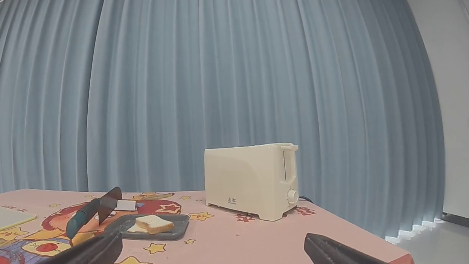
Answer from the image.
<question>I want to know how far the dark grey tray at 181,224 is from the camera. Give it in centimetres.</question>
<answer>Its depth is about 38.0 centimetres.</answer>
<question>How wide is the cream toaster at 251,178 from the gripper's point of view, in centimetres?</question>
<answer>14.9 centimetres or so.</answer>
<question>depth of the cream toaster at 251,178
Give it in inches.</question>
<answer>The depth is 16.2 inches.</answer>
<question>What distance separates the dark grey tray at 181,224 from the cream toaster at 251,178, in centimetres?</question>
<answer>Close to 17.6 centimetres.</answer>
